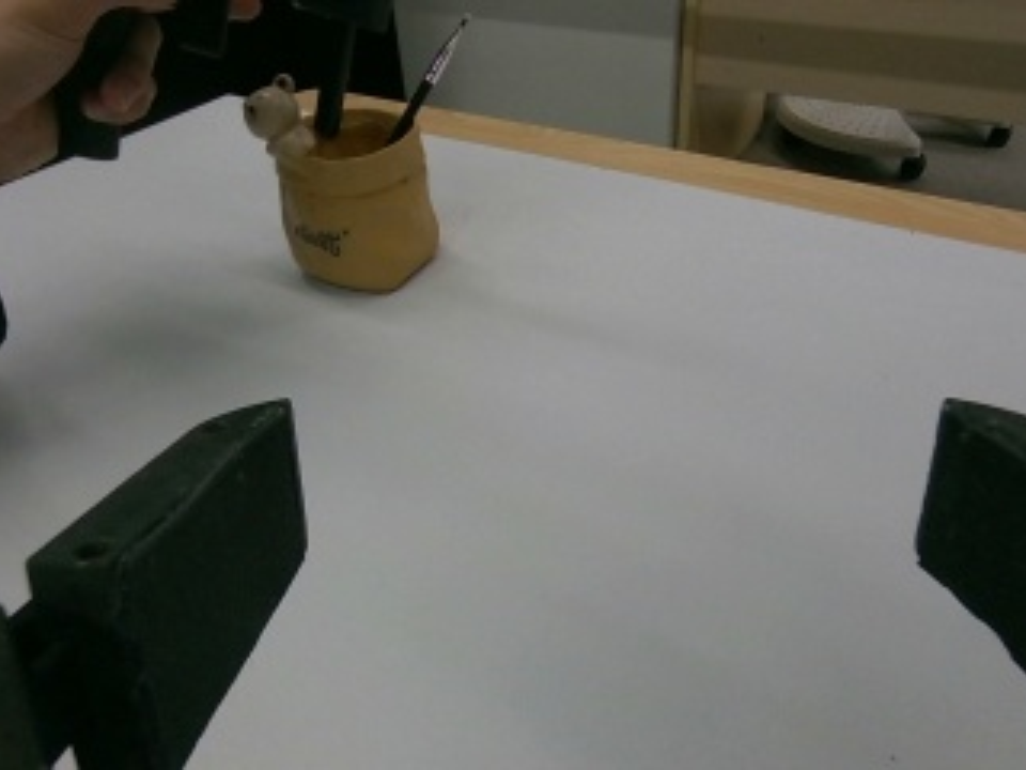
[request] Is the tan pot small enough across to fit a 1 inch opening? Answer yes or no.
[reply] no
